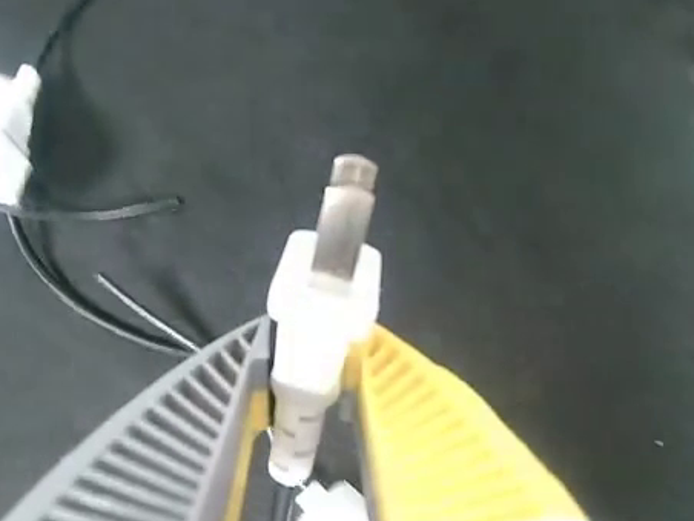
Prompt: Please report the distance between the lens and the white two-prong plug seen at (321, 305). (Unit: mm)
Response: Approximately 122 millimeters

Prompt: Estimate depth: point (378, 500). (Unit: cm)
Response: Approximately 9.3 centimeters

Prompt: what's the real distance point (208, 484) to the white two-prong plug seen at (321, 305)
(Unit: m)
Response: Approximately 0.041 meters

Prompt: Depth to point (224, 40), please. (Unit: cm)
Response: Approximately 30.6 centimeters

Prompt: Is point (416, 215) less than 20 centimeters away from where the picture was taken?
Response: No

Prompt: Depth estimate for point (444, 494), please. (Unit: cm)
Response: Approximately 8.9 centimeters

